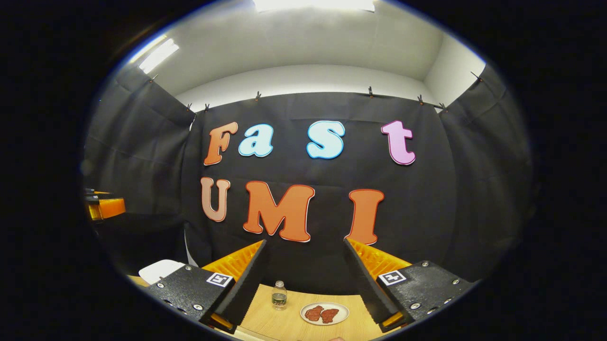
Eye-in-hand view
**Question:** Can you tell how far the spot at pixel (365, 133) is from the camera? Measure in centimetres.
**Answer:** roughly 71.9 cm

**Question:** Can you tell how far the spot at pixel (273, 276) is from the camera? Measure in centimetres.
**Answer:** roughly 63.4 cm

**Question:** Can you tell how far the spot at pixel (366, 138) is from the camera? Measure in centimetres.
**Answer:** roughly 71.3 cm

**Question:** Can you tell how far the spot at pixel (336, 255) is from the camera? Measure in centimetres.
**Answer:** roughly 60.2 cm

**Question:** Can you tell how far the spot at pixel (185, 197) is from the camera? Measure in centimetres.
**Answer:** roughly 81.1 cm

